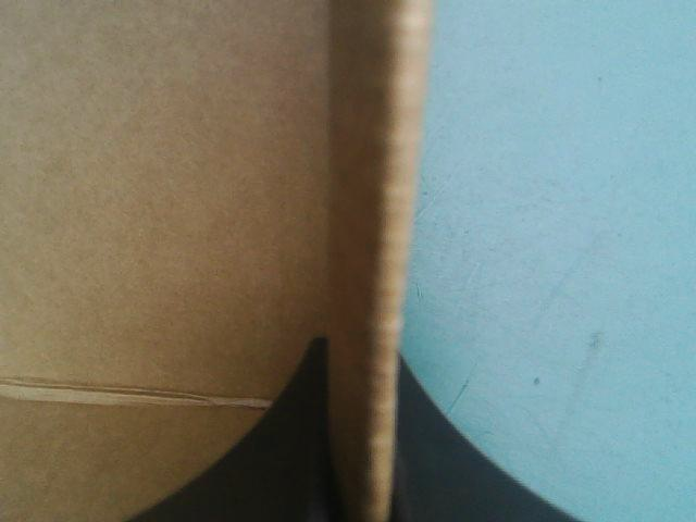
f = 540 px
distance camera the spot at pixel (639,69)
About 29.7 cm.
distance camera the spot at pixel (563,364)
About 28.3 cm.
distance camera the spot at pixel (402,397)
About 9.5 cm.
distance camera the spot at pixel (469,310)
About 29.0 cm.
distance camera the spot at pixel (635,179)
About 29.1 cm.
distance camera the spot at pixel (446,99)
About 30.2 cm.
